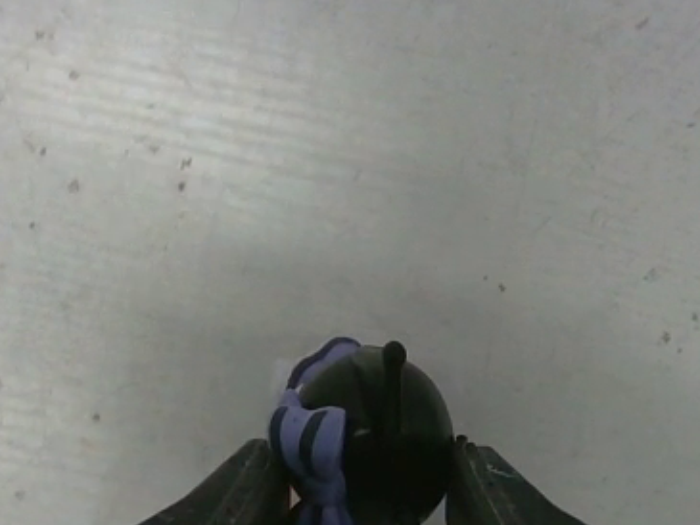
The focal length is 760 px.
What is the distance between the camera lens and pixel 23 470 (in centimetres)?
17.9

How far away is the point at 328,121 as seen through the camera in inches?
7.38

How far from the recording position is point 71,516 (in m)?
0.181

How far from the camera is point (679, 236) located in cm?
20.0

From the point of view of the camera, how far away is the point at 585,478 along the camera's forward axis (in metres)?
0.198

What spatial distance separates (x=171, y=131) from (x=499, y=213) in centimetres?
8.3

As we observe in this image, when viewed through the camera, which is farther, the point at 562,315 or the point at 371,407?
the point at 562,315

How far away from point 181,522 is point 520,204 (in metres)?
0.127

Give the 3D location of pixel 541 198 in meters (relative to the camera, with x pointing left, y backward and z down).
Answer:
(-0.049, -0.195, -0.016)

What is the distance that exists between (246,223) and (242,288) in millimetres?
16

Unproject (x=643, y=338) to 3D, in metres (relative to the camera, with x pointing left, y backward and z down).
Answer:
(-0.079, -0.199, 0.020)

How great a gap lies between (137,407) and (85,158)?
60 millimetres

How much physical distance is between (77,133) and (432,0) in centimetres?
9.1

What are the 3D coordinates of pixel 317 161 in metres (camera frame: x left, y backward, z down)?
(0.008, -0.187, -0.024)

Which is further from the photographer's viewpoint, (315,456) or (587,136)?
(587,136)

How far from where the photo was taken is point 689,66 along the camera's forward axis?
19.9 cm

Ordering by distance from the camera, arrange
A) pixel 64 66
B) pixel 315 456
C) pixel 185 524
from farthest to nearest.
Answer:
pixel 64 66, pixel 315 456, pixel 185 524

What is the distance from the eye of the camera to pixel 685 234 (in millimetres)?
200

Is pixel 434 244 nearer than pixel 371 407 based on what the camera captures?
No

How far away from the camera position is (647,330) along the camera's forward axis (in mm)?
199

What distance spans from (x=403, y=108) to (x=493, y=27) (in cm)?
3.1

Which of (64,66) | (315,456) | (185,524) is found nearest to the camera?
(185,524)

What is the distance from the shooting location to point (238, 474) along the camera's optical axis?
11.8cm
